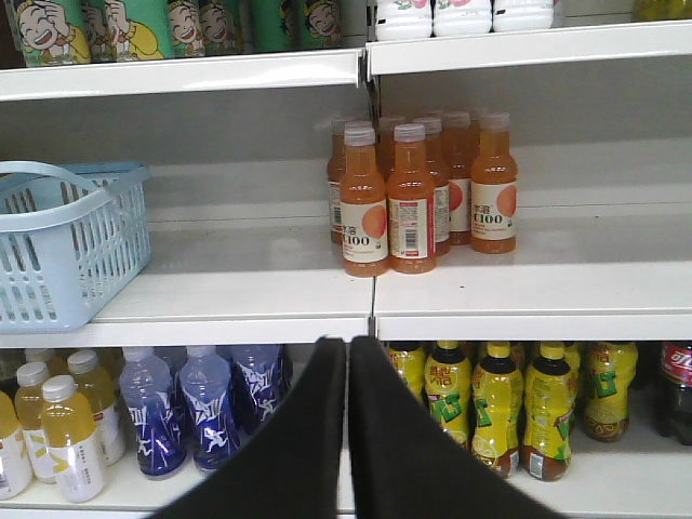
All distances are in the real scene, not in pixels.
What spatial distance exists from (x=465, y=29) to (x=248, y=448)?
23.28 inches

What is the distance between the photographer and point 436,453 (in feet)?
0.238

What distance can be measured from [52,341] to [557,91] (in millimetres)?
803

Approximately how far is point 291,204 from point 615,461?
25.34 inches

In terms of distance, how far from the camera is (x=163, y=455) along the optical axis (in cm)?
79.9

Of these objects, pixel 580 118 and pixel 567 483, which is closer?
pixel 567 483

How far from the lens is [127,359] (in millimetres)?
756

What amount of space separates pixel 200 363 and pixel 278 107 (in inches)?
16.97

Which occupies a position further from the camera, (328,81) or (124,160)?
(124,160)

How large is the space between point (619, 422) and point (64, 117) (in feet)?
3.357

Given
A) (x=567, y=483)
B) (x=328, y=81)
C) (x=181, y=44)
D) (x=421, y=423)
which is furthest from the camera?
(x=567, y=483)

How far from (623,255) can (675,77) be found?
311 mm

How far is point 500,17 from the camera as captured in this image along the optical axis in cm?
58.3

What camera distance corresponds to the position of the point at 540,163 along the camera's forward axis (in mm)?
886

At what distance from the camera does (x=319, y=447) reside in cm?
7.4

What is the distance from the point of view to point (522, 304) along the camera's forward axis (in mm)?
622

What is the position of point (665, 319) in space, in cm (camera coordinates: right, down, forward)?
(35.0, 8.3, 58.3)

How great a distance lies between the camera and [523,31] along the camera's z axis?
503 millimetres

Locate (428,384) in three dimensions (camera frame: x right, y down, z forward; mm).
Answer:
(122, 202, 764)

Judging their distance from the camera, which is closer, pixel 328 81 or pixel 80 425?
pixel 328 81

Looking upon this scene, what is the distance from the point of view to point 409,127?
68.5 cm

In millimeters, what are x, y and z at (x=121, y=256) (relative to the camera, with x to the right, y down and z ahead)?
(-301, 19, 729)

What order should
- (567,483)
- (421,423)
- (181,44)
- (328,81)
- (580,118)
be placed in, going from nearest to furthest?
(421,423) → (328,81) → (181,44) → (567,483) → (580,118)
